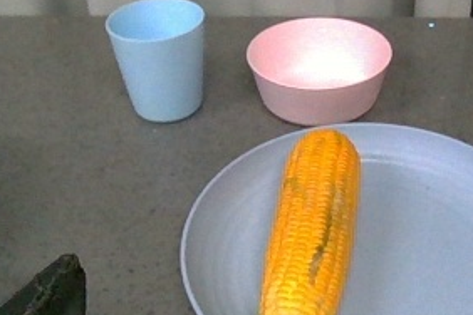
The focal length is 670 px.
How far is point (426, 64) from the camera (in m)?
0.635
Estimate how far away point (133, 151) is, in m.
0.523
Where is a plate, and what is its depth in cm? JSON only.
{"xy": [472, 265], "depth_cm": 40.8}
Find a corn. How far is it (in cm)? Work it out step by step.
Location: (312, 238)
Edge pixels: (268, 235), (351, 251)
Size in pixels = sqrt((351 - 268)^2 + (251 - 235)^2) = 85 px
True size: about 4.7 cm
Depth = focal length * true size / size in pixels = 670 * 4.7 / 85 = 37.0 cm
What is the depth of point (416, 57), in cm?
64.9
